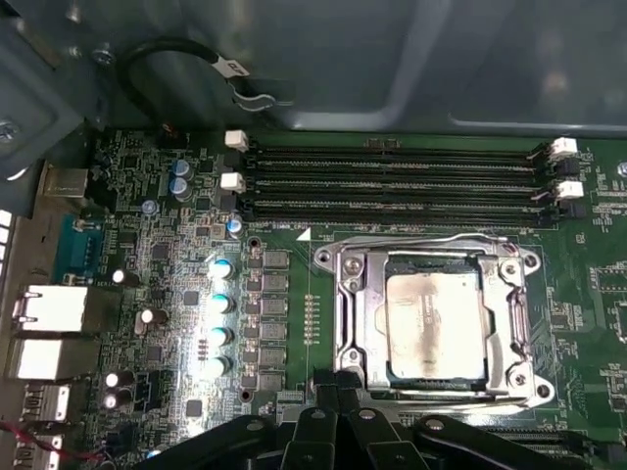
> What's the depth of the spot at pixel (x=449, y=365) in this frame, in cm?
16.0 centimeters
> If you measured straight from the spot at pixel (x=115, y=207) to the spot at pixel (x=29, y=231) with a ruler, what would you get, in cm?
4.0 centimeters
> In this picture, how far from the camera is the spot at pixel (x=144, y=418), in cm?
16.3 centimeters
